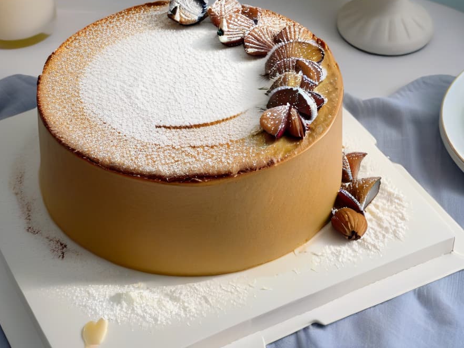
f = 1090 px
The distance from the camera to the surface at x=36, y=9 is 0.944 meters.
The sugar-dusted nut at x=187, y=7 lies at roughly 0.788 meters from the camera.
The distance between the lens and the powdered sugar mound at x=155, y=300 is 0.696 meters.
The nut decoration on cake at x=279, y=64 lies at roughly 0.724 meters from the camera.
